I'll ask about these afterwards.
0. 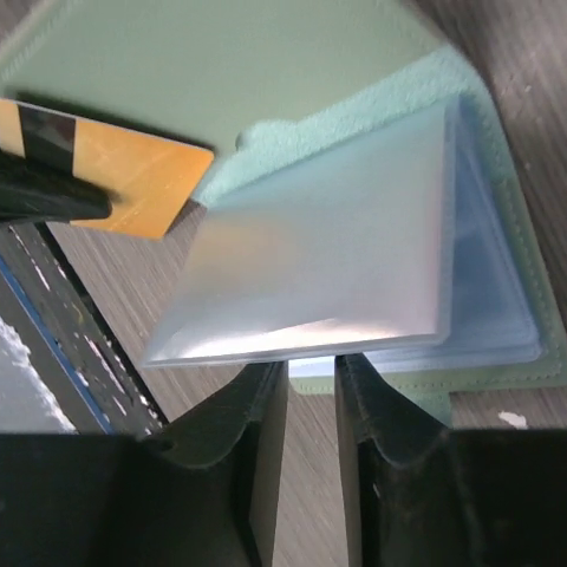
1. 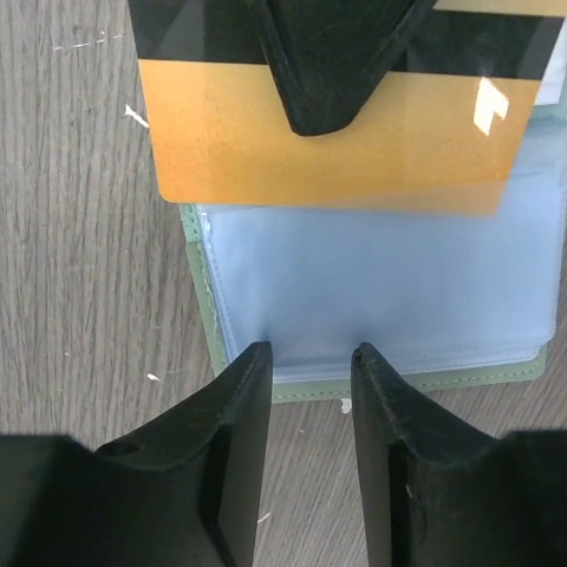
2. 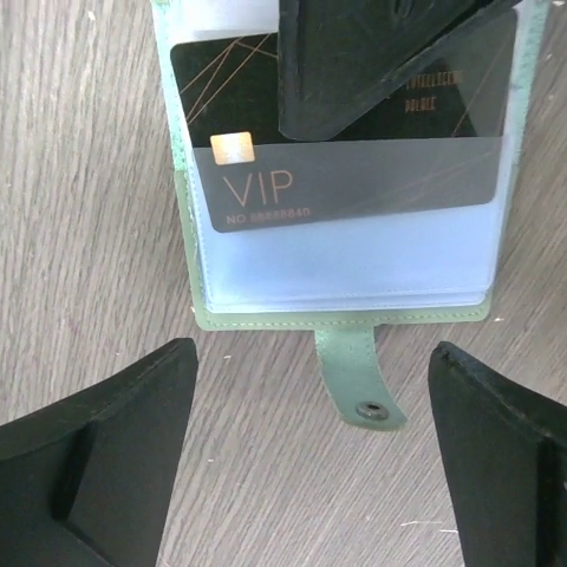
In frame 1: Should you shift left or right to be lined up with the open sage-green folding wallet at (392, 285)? right
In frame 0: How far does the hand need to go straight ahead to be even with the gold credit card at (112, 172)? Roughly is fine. 5cm
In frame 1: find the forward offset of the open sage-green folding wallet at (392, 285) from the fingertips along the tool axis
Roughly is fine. 1cm
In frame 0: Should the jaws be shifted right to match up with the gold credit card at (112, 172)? no
